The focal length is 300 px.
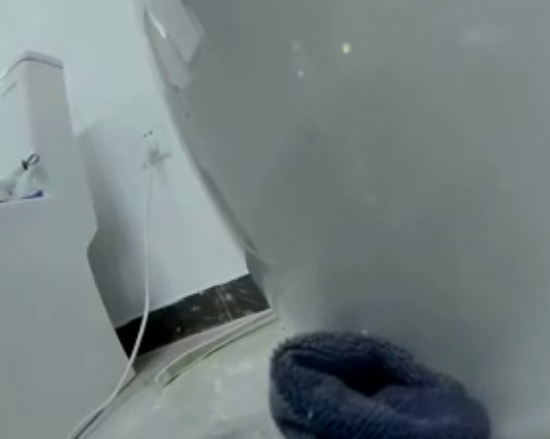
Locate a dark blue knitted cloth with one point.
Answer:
(371, 394)

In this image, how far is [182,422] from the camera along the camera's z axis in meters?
0.35

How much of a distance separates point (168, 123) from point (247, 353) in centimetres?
53.2

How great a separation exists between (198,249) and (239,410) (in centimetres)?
46.9

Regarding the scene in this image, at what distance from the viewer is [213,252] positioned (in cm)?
73.3

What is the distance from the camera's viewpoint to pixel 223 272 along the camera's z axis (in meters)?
0.73

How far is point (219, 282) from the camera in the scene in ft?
2.42

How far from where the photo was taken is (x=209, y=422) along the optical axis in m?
0.32

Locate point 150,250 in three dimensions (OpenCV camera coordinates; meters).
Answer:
(-0.304, 0.064, 0.778)

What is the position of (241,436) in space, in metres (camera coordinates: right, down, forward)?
(-0.051, 0.209, 0.264)

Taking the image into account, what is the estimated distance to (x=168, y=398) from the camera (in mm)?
440

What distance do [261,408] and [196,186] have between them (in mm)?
530

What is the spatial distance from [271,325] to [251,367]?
171 millimetres

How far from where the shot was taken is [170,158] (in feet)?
2.43

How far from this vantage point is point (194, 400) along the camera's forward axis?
0.39m
